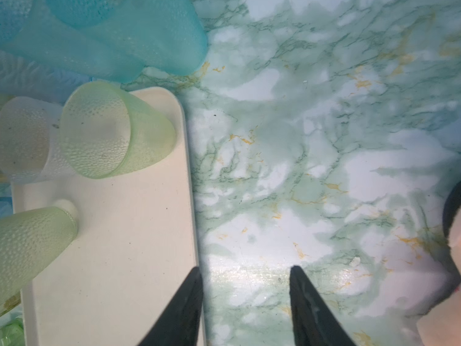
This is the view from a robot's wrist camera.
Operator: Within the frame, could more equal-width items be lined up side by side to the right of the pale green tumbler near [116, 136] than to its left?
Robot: yes
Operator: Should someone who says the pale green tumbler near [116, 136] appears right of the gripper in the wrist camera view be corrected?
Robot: yes
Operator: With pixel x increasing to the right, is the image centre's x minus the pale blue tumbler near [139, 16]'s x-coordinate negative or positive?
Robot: positive
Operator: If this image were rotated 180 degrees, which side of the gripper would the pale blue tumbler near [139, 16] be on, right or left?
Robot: right
